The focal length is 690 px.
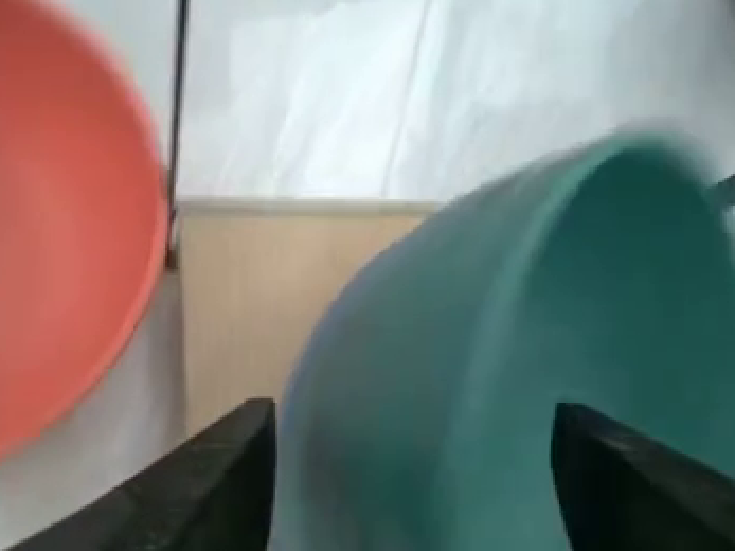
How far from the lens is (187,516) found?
0.067 metres

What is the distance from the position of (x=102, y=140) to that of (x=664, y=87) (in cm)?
28.1

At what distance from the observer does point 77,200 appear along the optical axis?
244 millimetres

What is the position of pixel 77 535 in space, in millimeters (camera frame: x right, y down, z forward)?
(-27, 24, 63)

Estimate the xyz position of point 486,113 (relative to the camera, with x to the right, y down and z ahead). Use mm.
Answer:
(55, -76, 327)

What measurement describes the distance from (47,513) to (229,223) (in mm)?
120

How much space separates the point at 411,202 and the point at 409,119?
3.9 cm

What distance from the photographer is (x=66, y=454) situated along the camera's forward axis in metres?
0.239

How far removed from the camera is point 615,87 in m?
0.354

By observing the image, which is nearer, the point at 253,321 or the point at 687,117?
the point at 253,321

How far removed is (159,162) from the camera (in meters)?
0.199

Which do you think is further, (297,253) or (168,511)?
(297,253)

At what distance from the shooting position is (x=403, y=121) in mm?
313

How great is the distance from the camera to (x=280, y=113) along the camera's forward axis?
296 mm

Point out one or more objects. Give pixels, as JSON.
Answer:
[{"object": "green bowl", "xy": [558, 395]}]

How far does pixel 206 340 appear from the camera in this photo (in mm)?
218

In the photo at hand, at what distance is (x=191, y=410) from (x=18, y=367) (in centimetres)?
6.2

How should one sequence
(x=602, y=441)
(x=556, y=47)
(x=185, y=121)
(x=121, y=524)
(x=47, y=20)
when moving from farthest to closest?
(x=556, y=47)
(x=185, y=121)
(x=47, y=20)
(x=602, y=441)
(x=121, y=524)
